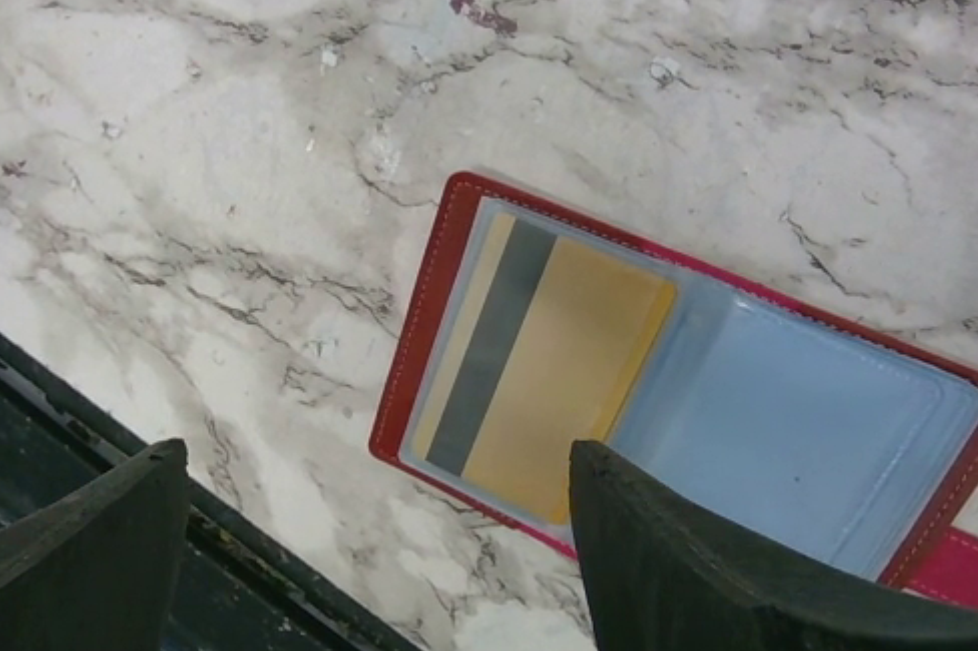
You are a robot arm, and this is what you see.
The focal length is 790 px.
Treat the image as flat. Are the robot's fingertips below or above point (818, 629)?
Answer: above
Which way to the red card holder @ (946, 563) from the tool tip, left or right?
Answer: right
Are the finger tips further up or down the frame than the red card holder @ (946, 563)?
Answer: up
